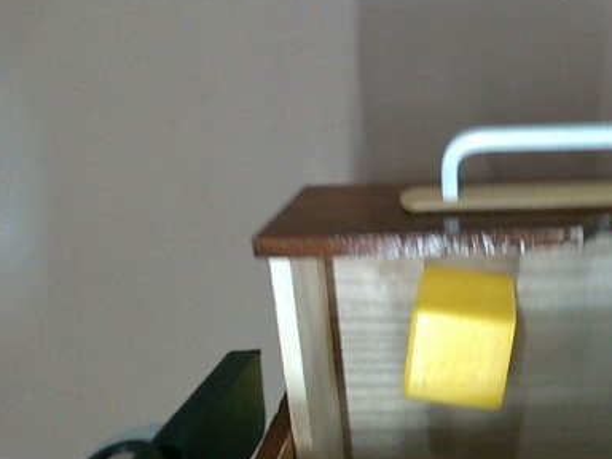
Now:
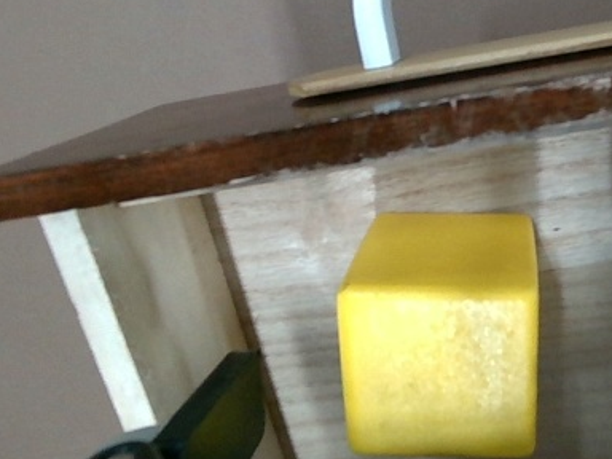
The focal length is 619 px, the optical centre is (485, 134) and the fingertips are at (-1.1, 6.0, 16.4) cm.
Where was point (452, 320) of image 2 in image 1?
[470, 331]
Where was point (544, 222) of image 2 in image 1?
[519, 282]
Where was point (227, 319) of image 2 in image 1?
[326, 316]
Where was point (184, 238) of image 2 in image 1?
[316, 268]
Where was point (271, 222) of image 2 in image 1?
[361, 262]
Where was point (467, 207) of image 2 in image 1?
[476, 268]
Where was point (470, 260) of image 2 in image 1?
[482, 301]
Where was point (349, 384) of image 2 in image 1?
[410, 360]
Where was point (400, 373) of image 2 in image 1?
[438, 357]
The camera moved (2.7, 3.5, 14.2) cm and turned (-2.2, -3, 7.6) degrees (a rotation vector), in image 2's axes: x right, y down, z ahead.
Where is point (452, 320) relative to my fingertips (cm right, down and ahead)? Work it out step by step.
In image 1: (470, 331)
Lens distortion: small
With the camera's turn undone = (470, 331) rotated by (2.2, 3, -7.6) degrees = (527, 304)
Shift in x = 527 − 452 = 75 px
Pixels from centre = 527 − 485 = 42 px
Depth = (focal length × move right − pixels from centre × move ahead) / shift = (619 × 2.7 − 42 × 14.2) / 75 = (1671.3 − 596.4) / 75 = 1074.9 / 75 = 14.3 cm
Right of the camera = (x − centre x) × depth / focal length = (452 − 485) × 14.3 / 619 = -0.8 cm
Down from the camera = (y − centre y) × depth / focal length = (320 − 134) × 14.3 / 619 = 4.3 cm
From the fingertips = (right, down, depth) − fingertips = (-0.8, 4.3, 14.3) − (-1.1, 6.0, 16.4) = (0.3, -1.7, -2.1) cm
Would closing now pinch that exact spot? no
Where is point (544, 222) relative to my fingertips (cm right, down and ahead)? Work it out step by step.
In image 1: (519, 282)
Lens distortion: small
With the camera's turn undone = (519, 282) rotated by (2.2, 3, -7.6) degrees = (569, 250)
Shift in y = 250 − 222 = 28 px
Pixels from centre = 250 − 134 = 116 px
Depth = (focal length × move down − pixels from centre × move ahead) / shift = (619 × 3.5 − 116 × 14.2) / 28 = (2166.5 − 1647.2) / 28 = 519.3 / 28 = 18.5 cm
Right of the camera = (x − centre x) × depth / focal length = (544 − 485) × 18.5 / 619 = 1.8 cm
Down from the camera = (y − centre y) × depth / focal length = (222 − 134) × 18.5 / 619 = 2.6 cm
From the fingertips = (right, down, depth) − fingertips = (1.8, 2.6, 18.5) − (-1.1, 6.0, 16.4) = (2.9, -3.4, 2.1) cm
Would closing now pinch that exact spot? no
